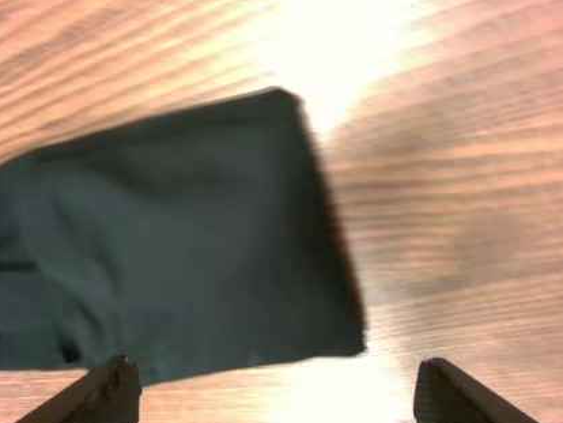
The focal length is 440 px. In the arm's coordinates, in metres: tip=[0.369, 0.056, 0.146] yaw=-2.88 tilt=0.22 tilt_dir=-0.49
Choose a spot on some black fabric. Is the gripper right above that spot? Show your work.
Black fabric: pixel (136, 245)
Going straight down, the gripper lands at: (324, 205)
Offset right in the picture ≈ -0.108 m
Offset up in the picture ≈ -0.028 m
Picture right, in the arm's axes = (cos(yaw), sin(yaw)) = (cos(-2.88), sin(-2.88)) = (-0.966, -0.259)
Picture up, in the arm's axes = (-sin(yaw), cos(yaw)) = (0.259, -0.966)
Move = offset right × picture right + offset up × picture up = -0.108 × (-0.966, -0.259) + (-0.028) × (0.259, -0.966) = (0.097, 0.055) m
Target = tip + move = (0.369, 0.056) + (0.097, 0.055) = (0.466, 0.111) m
Distance to move = √(0.097² + 0.055²) = 0.112 m
Lined up (within 0.02 m)? 0.112 ≥ 0.02, so no
